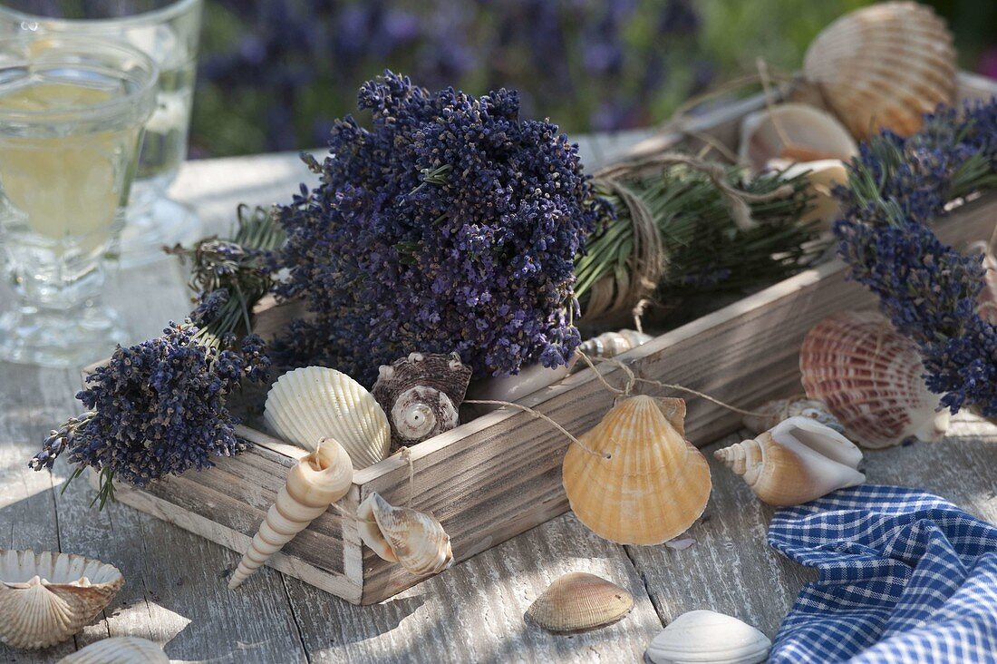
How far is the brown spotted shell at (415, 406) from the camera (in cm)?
123.3
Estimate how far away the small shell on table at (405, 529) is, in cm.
117.1
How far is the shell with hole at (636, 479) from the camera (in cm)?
122.3
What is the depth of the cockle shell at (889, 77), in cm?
157.5
